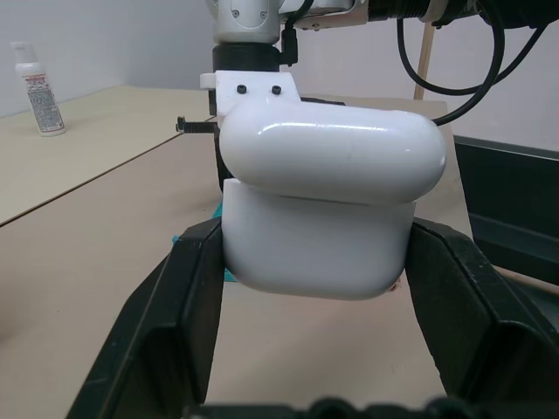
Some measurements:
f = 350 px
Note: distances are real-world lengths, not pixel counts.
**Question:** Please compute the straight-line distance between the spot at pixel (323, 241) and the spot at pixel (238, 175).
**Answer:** 2.8 cm

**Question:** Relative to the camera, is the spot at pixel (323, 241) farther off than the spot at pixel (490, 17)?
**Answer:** no

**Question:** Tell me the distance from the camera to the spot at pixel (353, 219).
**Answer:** 8.4 cm

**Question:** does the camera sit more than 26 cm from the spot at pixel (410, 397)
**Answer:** no

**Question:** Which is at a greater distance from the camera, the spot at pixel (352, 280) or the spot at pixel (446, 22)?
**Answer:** the spot at pixel (446, 22)

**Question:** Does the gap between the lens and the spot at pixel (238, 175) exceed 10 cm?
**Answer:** no

